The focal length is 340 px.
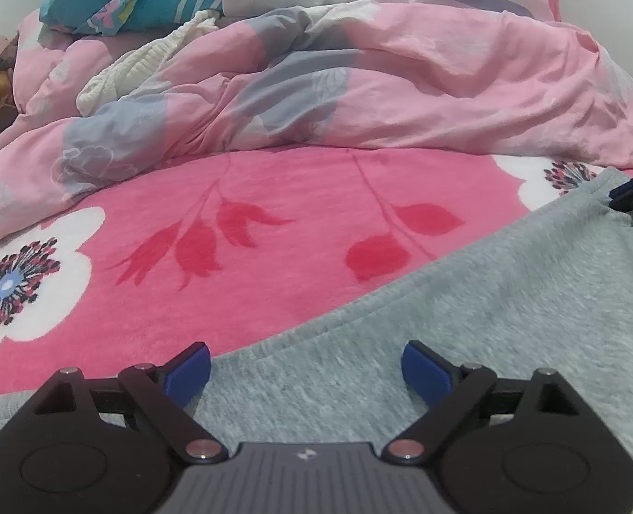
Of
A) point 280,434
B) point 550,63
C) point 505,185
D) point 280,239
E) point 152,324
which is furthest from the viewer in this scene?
point 550,63

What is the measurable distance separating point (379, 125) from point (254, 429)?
0.332 metres

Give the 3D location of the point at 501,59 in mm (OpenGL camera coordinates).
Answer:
(256, 274, -364)

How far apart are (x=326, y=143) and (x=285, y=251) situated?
198 mm

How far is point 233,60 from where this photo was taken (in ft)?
1.297

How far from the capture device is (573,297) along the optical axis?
0.490 feet

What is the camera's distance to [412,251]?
0.223 m

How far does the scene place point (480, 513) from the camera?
1.55 inches

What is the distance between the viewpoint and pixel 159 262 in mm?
237

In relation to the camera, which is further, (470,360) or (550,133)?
(550,133)

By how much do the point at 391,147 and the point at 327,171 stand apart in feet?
0.282

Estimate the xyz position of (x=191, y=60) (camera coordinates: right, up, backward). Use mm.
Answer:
(-165, 266, -386)

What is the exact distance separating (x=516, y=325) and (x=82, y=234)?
0.360 metres

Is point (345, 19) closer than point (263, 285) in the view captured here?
No

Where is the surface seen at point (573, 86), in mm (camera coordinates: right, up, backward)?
(360, 241, -333)

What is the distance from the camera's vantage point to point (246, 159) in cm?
37.7

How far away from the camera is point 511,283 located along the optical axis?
0.157 metres

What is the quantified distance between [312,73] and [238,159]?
5.56 inches

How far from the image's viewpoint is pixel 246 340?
0.567 feet

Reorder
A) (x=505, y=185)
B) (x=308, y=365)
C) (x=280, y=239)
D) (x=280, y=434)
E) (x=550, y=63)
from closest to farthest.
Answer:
(x=280, y=434) < (x=308, y=365) < (x=280, y=239) < (x=505, y=185) < (x=550, y=63)

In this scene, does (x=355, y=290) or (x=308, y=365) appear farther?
(x=355, y=290)

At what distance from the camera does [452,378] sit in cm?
9.7

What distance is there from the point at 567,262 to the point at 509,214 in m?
0.095
